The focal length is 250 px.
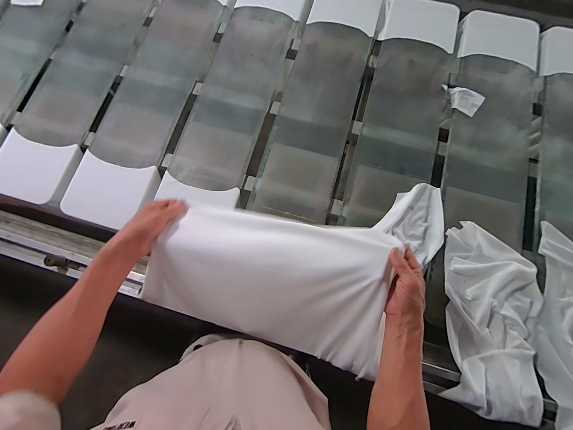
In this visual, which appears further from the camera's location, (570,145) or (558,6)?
(558,6)

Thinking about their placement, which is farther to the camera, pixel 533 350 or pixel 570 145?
pixel 570 145

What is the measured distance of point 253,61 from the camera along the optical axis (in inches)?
27.54

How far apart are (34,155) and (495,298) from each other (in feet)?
3.923

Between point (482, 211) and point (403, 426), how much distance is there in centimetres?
49.7

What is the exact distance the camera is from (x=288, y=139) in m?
0.648

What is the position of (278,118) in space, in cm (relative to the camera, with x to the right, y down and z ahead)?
(-2.3, -26.0, 66.3)

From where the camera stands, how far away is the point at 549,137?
62.6cm

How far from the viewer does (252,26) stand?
28.62 inches

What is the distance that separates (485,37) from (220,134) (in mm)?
801

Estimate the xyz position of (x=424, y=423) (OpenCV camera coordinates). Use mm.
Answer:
(201, 303, 358)

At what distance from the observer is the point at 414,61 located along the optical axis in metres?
0.698

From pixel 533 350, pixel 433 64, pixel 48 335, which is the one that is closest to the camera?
pixel 48 335

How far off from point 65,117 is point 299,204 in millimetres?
678

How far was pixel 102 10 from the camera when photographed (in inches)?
29.65

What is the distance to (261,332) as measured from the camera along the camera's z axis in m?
0.494

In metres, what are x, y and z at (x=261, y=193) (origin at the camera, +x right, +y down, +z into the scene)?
(-0.063, -0.053, 0.615)

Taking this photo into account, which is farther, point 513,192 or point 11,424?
point 513,192

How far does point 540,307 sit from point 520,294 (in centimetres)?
4.9

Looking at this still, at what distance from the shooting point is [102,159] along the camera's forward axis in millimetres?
644

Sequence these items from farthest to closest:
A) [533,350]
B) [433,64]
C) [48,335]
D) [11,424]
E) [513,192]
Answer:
[433,64], [513,192], [533,350], [48,335], [11,424]

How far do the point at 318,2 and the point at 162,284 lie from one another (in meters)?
0.898

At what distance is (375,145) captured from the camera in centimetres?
63.4
